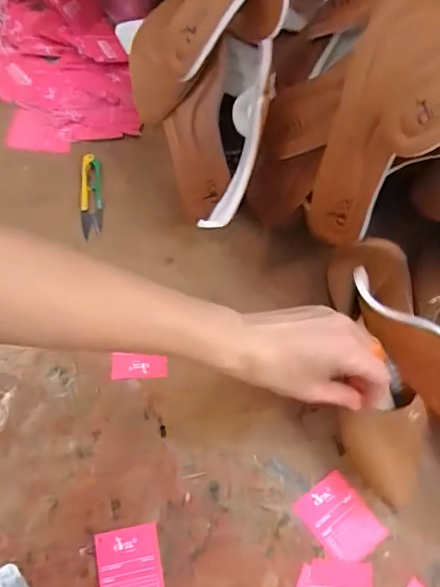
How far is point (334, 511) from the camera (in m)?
0.447
